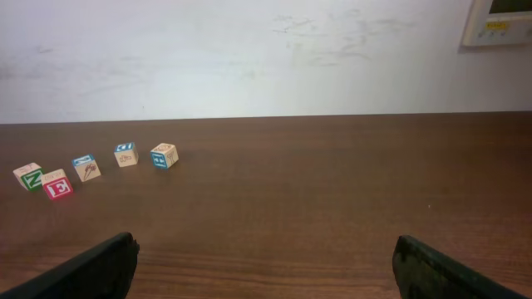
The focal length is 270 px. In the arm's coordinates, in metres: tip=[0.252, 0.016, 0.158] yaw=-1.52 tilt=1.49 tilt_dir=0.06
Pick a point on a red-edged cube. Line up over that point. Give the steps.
Red-edged cube: pixel (56, 183)
Where the gripper would land: below the picture
Gap right in the picture ≈ -0.321 m
Gap up in the picture ≈ 0.256 m
Picture right, in the arm's axes = (cos(yaw), sin(yaw)) = (cos(-1.52), sin(-1.52)) = (0.051, -0.999)
Picture up, in the arm's axes = (-sin(yaw), cos(yaw)) = (0.999, 0.051)
Move = gap right × picture right + gap up × picture up = -0.321 × (0.051, -0.999) + 0.256 × (0.999, 0.051) = (0.239, 0.334) m
Goal = tip + move = (0.252, 0.016) + (0.239, 0.334) = (0.491, 0.350) m
Length of the move = √(0.239² + 0.334²) = 0.411 m
Lined up to begin with (within 0.02 m)? 0.411 ≥ 0.02, so no
